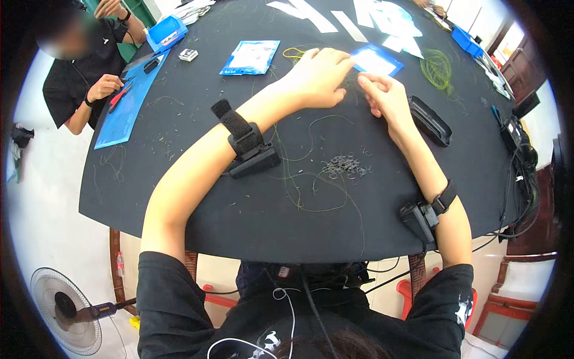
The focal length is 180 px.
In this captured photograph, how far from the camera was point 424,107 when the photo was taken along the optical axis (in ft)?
0.849

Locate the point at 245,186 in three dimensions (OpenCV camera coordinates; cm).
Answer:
(-5.9, 0.9, 25.9)

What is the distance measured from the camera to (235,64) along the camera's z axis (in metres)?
0.322

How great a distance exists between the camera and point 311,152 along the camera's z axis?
0.264m

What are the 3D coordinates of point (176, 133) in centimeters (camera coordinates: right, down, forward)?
(-20.9, -8.8, 29.3)

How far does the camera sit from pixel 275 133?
273 mm

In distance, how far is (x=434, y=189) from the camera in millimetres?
190

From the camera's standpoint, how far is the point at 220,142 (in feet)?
0.598

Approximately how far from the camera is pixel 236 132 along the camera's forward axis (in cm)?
18.5

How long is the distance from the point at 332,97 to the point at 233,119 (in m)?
0.133

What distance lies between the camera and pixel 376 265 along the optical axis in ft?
2.909

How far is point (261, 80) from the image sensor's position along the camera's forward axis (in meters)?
0.302

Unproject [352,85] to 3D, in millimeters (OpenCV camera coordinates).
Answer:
(121, -175, 289)
